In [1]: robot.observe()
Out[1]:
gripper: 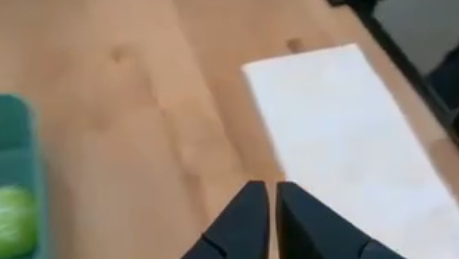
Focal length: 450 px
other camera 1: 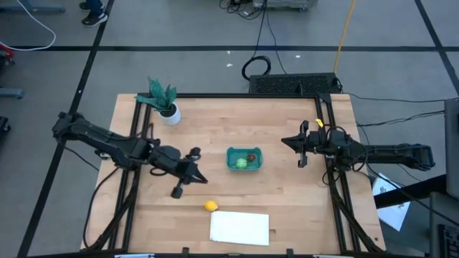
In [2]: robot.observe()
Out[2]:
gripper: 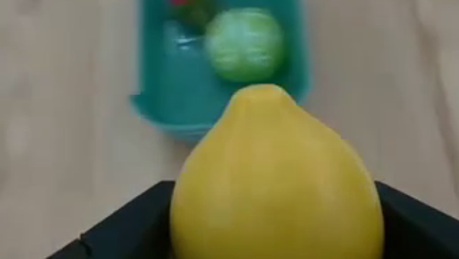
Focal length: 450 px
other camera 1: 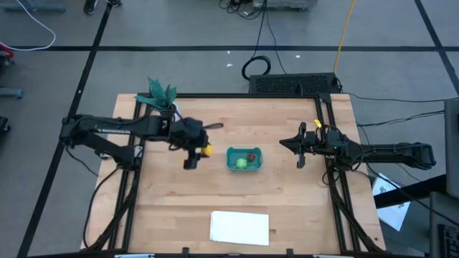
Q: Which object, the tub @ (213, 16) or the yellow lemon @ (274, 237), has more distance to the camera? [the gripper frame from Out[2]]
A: tub
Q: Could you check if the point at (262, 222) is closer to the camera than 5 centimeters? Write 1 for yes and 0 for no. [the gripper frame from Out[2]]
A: 0
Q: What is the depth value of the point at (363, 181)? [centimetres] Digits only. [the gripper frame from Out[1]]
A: 35.1
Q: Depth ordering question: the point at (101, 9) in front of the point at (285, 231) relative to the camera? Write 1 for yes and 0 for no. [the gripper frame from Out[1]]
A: 0
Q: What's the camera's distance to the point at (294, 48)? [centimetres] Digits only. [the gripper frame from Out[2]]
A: 29.2
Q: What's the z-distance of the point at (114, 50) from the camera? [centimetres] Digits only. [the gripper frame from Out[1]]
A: 44.7
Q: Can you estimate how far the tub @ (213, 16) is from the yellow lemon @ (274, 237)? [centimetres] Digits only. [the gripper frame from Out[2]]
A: 25.5
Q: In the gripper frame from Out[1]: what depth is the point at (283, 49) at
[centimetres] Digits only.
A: 45.3
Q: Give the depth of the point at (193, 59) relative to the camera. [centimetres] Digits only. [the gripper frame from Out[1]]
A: 44.1
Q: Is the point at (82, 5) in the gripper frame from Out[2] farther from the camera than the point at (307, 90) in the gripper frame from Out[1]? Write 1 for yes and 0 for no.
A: 0
